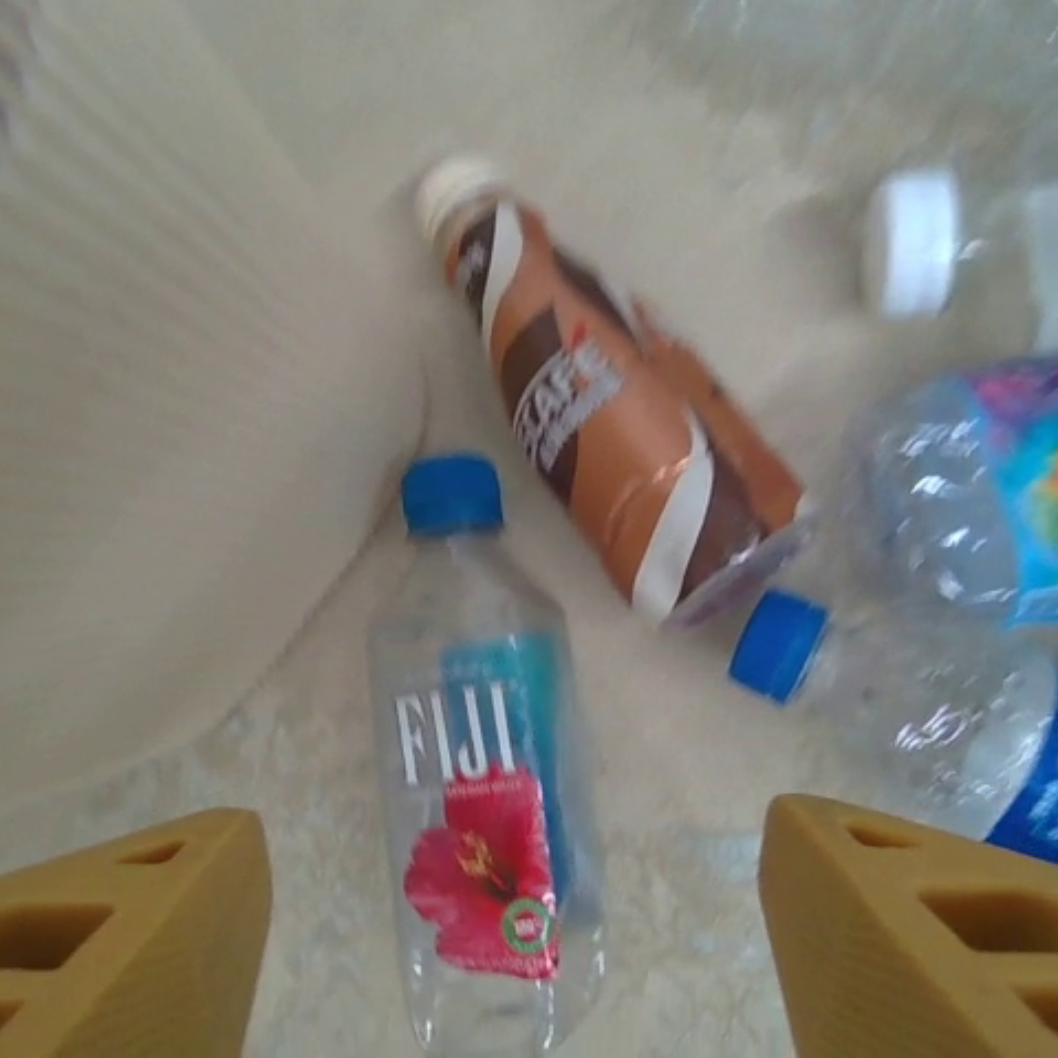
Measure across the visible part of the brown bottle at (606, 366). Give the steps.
True span ≈ 5.0 cm
Edge pixels: (518, 439), (657, 326)
Span in pixels = √((657 - 518)² + (439 - 326)²) = 179 px
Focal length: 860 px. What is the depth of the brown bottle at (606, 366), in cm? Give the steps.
Depth = focal length × true span / span in pixels = 860 × 5.0 / 179 = 24.0 cm
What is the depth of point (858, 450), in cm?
24.0
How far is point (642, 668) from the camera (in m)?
0.275
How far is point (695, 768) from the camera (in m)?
0.269
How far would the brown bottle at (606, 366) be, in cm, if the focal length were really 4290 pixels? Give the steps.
Depth = focal length × true span / span in pixels = 4290 × 5.0 / 179 = 119.8 cm
